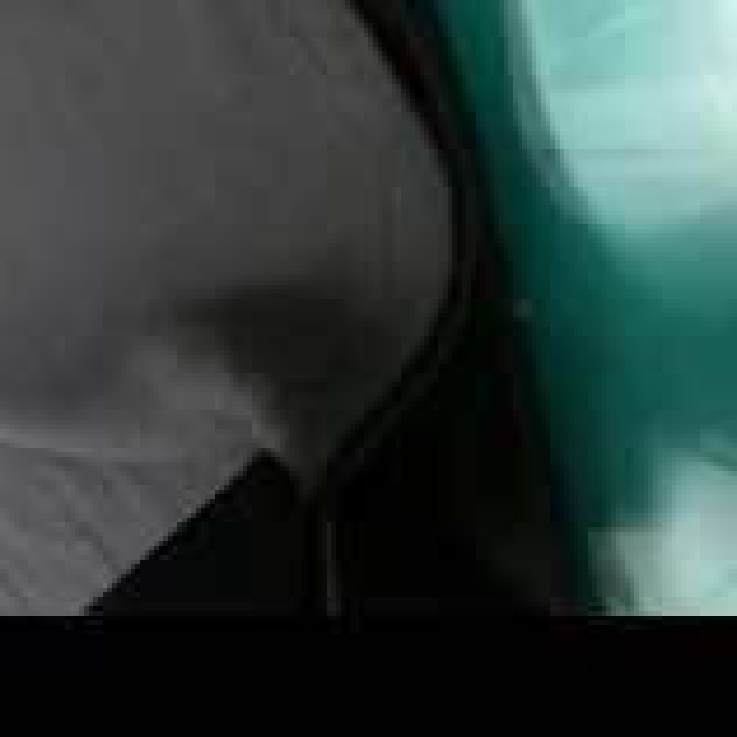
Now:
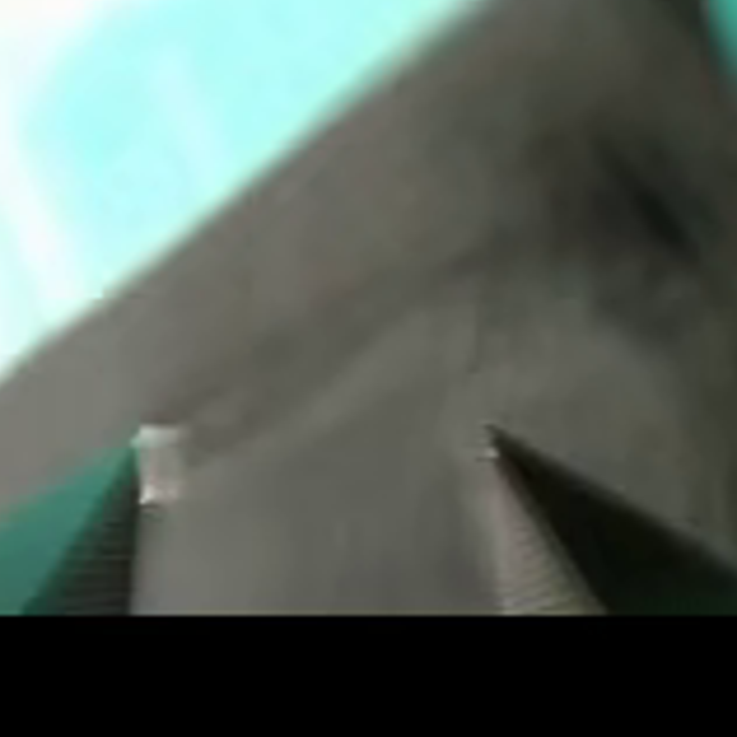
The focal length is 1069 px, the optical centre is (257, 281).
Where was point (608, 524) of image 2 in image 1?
on the gripper
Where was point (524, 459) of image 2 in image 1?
on the gripper
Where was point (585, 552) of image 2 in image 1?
on the gripper
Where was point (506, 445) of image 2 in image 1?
on the gripper
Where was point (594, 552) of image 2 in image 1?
on the gripper
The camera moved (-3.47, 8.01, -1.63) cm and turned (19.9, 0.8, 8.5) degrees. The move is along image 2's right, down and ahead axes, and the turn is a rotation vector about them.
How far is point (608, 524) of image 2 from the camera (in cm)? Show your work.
Match in image 1: it moves with the camera, so can't triangulate
Depth by eye ≈ 12.3 cm
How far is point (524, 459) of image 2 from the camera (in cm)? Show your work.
Match in image 1: it moves with the camera, so can't triangulate
Depth by eye ≈ 14.6 cm
